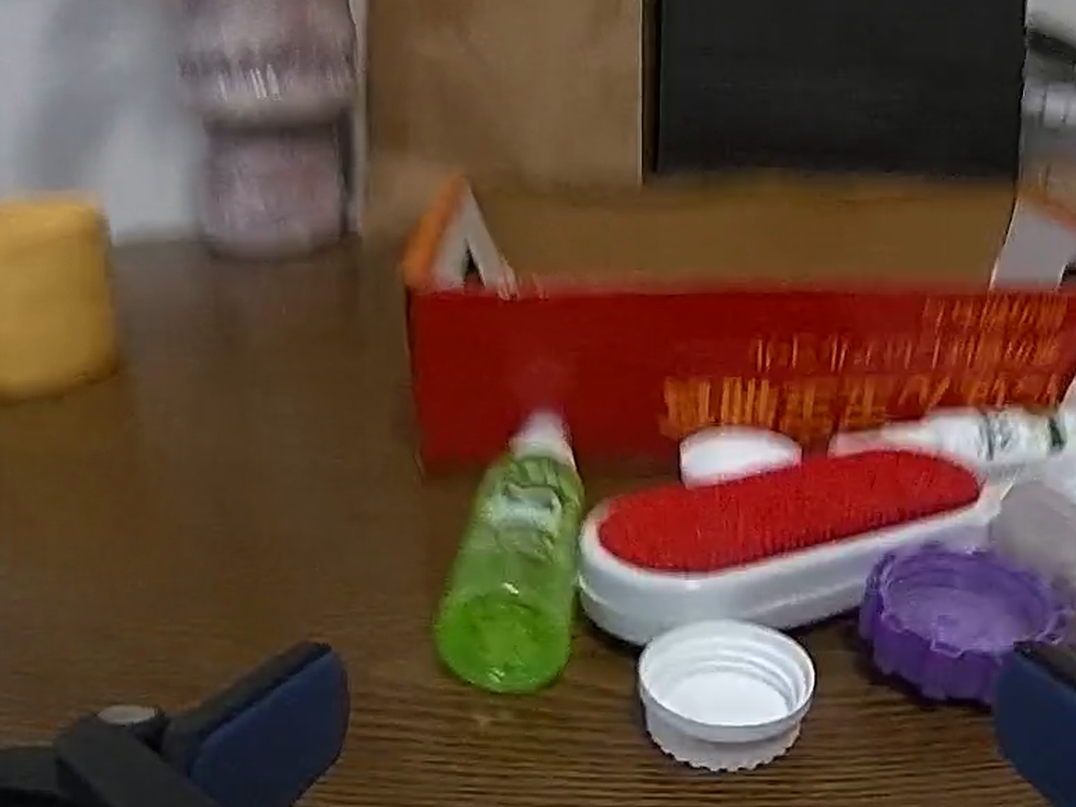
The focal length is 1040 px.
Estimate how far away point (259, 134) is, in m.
0.67
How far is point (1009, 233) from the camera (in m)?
0.58
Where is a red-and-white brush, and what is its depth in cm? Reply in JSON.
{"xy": [778, 540], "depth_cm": 27.1}
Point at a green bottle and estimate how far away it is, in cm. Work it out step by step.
Position in the image: (514, 568)
Edge pixels: (459, 545), (577, 560)
Span in pixels = √((577 − 459)² + (560 − 545)²) = 119 px
Physical span ≈ 3.1 cm
Depth = focal length × physical span / span in pixels = 1040 × 3.1 / 119 = 27.1 cm
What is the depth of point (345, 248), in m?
0.70
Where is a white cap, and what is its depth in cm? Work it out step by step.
Position in the image: (725, 696)
Edge pixels: (640, 702), (813, 691)
Span in pixels = √((813 − 640)² + (702 − 691)²) = 173 px
Physical span ≈ 4.0 cm
Depth = focal length × physical span / span in pixels = 1040 × 4.0 / 173 = 24.0 cm
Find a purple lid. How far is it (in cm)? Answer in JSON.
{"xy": [966, 619], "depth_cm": 25.0}
